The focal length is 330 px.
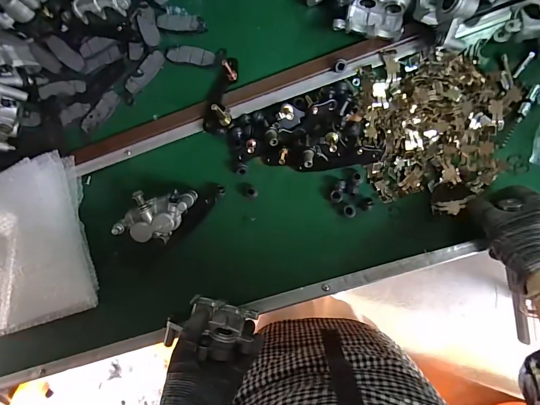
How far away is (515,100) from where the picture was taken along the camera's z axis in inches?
16.20

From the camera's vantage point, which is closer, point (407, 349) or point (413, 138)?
point (413, 138)

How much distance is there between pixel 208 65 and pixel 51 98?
249mm

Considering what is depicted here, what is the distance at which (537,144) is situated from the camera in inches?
15.95

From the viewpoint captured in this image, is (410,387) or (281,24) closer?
(410,387)

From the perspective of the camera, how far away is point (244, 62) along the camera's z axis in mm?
478

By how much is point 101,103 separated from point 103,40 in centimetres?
9.8

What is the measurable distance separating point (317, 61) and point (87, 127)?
1.164ft

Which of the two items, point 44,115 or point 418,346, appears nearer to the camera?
point 44,115

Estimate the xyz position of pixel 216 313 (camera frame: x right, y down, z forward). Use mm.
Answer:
(-70, 147, 432)

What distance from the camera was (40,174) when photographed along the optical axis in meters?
0.443

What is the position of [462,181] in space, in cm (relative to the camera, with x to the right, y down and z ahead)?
(24.6, -2.7, 41.8)

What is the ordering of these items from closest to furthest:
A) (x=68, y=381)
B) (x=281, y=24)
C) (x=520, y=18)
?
(x=520, y=18)
(x=281, y=24)
(x=68, y=381)

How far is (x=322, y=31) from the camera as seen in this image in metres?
0.461

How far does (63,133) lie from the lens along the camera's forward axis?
0.511m

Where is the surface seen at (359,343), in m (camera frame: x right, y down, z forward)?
(0.150, 0.236, 0.548)

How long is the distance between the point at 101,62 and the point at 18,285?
342mm

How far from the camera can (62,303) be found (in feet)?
1.446

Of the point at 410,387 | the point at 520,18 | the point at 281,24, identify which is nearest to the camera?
the point at 520,18

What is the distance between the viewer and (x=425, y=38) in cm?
43.3

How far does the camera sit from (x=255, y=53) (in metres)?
0.479

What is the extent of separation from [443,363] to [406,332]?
0.490 ft

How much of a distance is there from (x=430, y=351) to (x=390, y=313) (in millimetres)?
177
